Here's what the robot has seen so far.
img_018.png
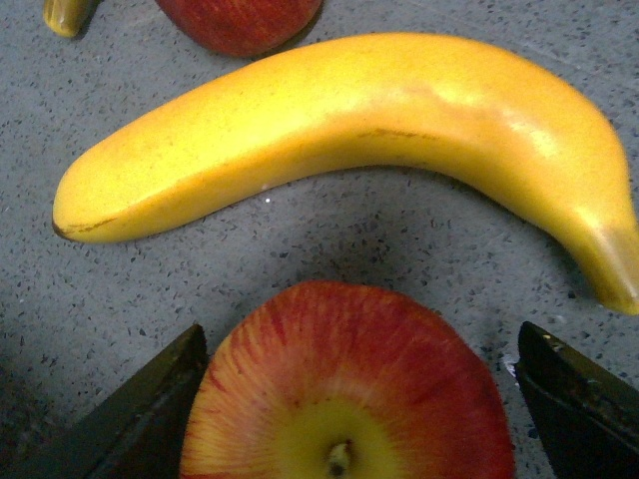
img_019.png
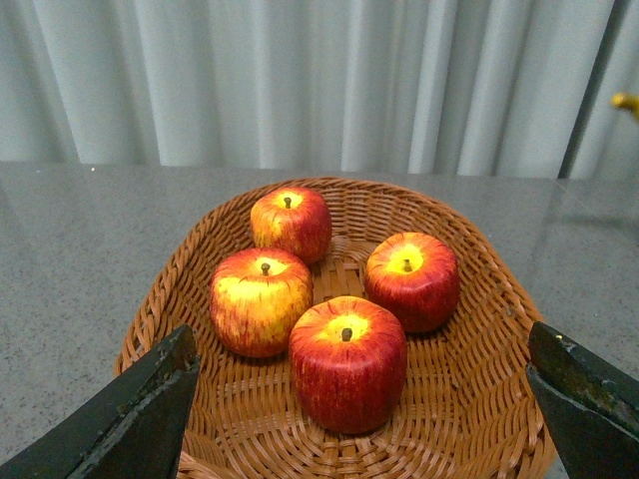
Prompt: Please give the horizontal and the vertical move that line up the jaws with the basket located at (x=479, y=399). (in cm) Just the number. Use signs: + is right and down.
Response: +8.4, +12.4

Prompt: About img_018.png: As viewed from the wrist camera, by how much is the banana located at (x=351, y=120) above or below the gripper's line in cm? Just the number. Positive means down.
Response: -4.3

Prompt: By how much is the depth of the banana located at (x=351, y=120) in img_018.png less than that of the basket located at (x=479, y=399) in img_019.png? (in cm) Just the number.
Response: 11.6

